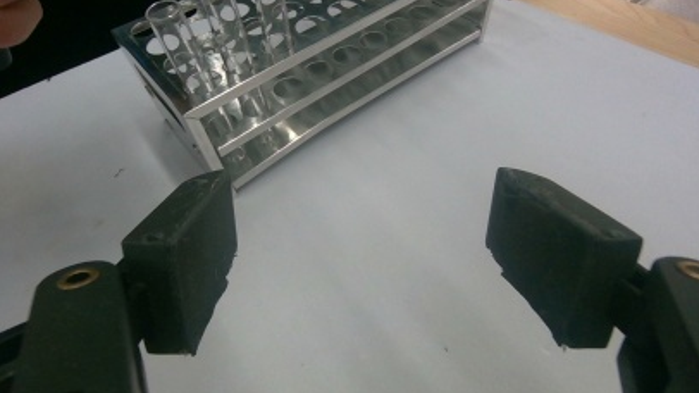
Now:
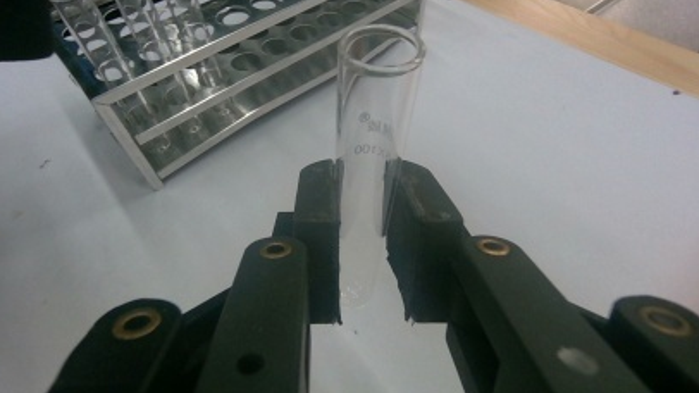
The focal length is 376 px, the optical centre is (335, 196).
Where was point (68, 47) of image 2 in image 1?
[154, 61]
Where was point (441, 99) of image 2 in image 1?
[511, 105]
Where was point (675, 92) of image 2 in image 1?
out of view
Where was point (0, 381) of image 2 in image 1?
hidden
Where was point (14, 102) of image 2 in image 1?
[85, 112]
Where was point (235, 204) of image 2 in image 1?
[310, 214]
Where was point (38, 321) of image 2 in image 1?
hidden
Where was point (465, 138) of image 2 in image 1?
[541, 147]
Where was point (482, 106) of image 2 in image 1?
[556, 112]
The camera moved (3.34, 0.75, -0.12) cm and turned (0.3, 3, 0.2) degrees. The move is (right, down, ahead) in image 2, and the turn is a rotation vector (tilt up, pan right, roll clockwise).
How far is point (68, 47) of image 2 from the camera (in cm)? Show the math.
Same point in image 1: (154, 61)
Lens distortion: small
With the camera's turn undone = (154, 61) rotated by (-0.3, -3, -0.2) degrees = (129, 60)
Disparity in x = 129 - 68 = 61 px
Pixels from centre = 129 - 335 = -206 px
Depth = (focal length * move right - pixels from centre * move ahead) / disparity = (376 * 3.34 - (-206) * (-0.12)) / 61 = (1255.84 - 24.72) / 61 = 1231.12 / 61 = 20.2 cm
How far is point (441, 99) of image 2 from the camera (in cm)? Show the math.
Same point in image 1: (511, 105)
Lens distortion: small
With the camera's turn undone = (511, 105) rotated by (-0.3, -3, -0.2) degrees = (487, 109)
Disparity in x = 487 - 441 = 46 px
Pixels from centre = 487 - 335 = 152 px
Depth = (focal length * move right - pixels from centre * move ahead) / disparity = (376 * 3.34 - 152 * (-0.12)) / 46 = (1255.84 - (-18.24)) / 46 = 1274.08 / 46 = 27.7 cm
